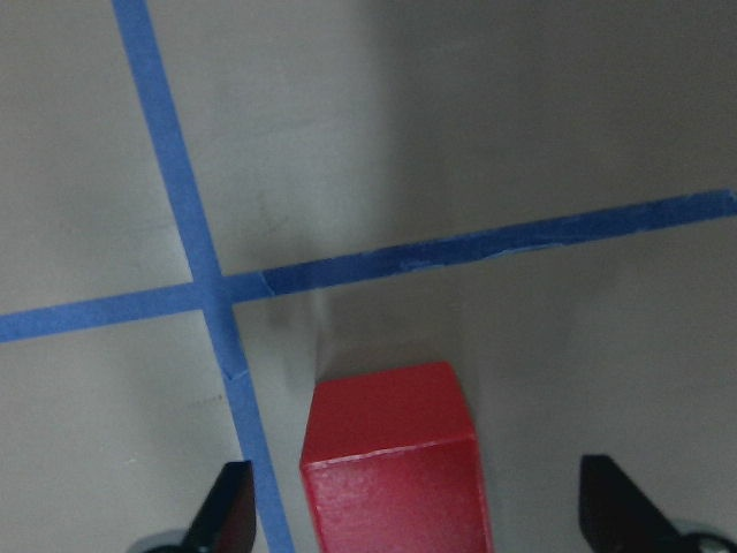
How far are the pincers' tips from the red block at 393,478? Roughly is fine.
about 0.02m
